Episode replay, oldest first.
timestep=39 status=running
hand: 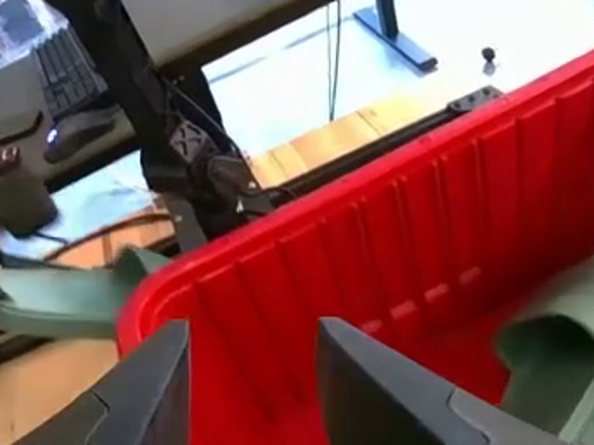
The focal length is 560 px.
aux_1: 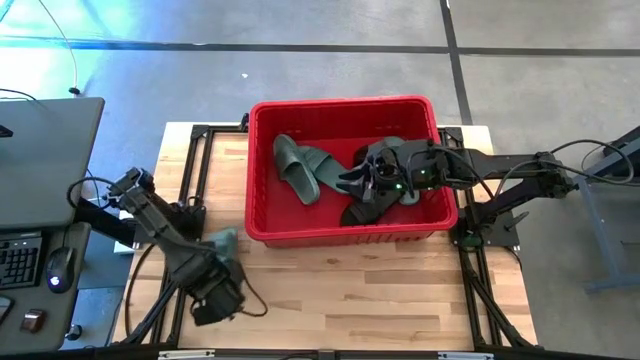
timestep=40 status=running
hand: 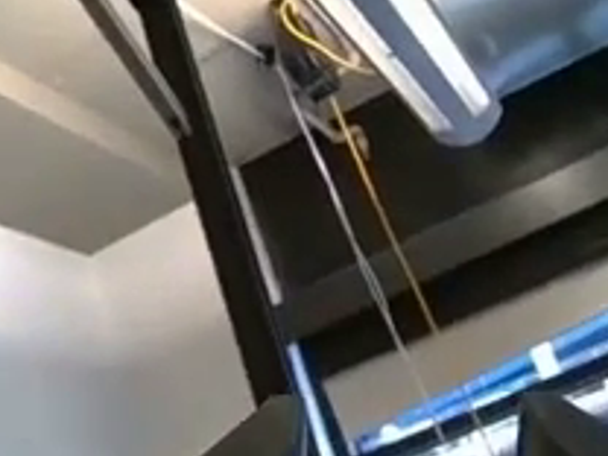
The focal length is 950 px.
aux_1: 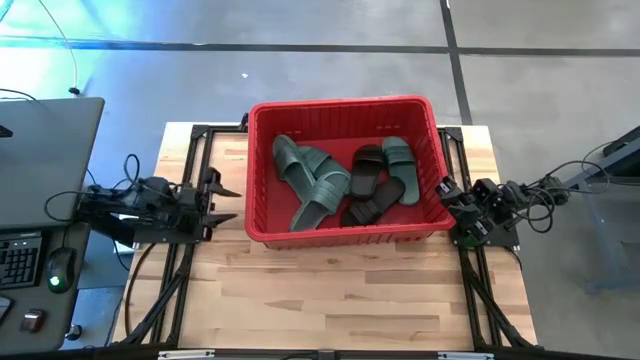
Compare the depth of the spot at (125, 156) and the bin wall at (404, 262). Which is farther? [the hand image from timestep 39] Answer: The spot at (125, 156).
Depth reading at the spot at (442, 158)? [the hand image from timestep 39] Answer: Around 43.4 centimeters.
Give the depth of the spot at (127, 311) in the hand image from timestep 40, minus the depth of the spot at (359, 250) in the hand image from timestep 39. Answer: 337.7 centimeters.
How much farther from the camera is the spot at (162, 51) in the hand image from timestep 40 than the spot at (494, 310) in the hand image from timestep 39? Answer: 49.6 centimeters.
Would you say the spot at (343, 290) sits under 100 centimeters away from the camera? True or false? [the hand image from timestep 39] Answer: True.
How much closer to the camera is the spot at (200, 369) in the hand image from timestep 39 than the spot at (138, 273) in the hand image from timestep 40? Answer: 344.9 centimeters.
